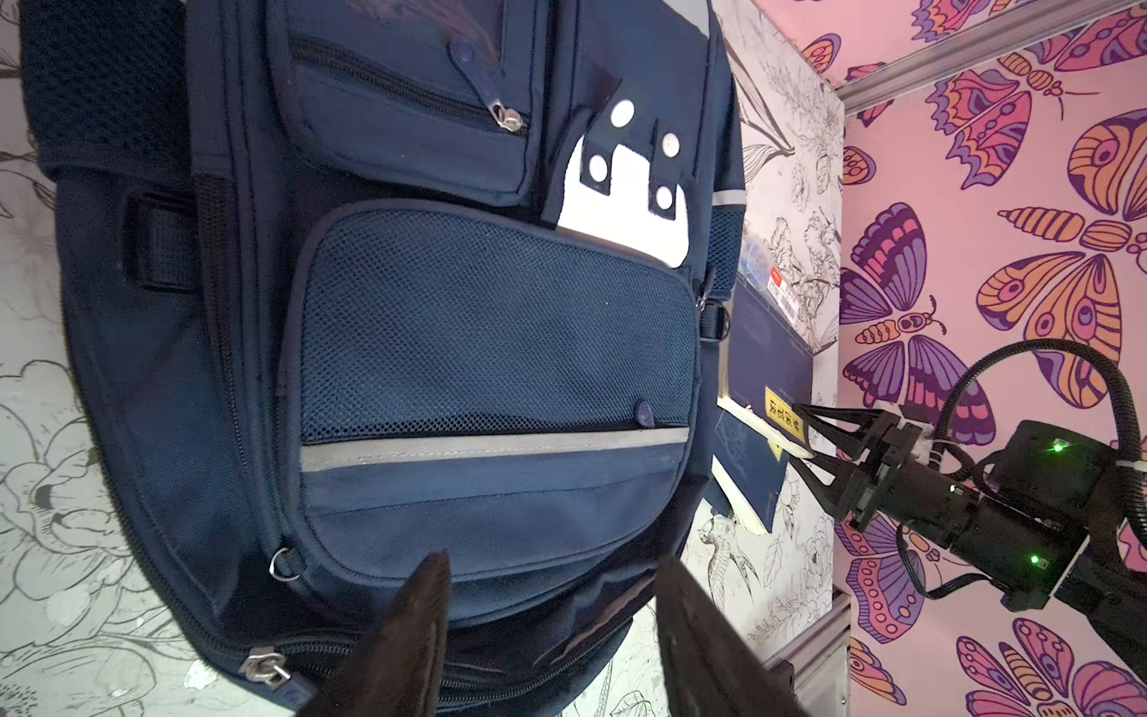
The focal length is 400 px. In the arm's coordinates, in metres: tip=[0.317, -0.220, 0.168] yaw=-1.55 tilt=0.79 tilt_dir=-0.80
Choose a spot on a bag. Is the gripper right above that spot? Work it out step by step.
Bag: pixel (380, 374)
Where the gripper would land: (411, 487)
Offset right in the image ~ -0.013 m
Offset up in the image ~ 0.044 m
Image right, in the arm's axes = (cos(yaw), sin(yaw)) = (cos(-1.55), sin(-1.55)) = (0.021, -1.000)
Image up, in the arm's axes = (-sin(yaw), cos(yaw)) = (1.000, 0.021)
Move = offset right * image right + offset up * image up = -0.013 * (0.021, -1.000) + 0.044 * (1.000, 0.021) = (0.044, 0.014) m
Target = tip + move = (0.317, -0.220) + (0.044, 0.014) = (0.361, -0.206) m
Length of the move = sqrt(0.044**2 + 0.014**2) = 0.046 m
Lined up (within 0.02 m)? 0.046 >= 0.02, so no
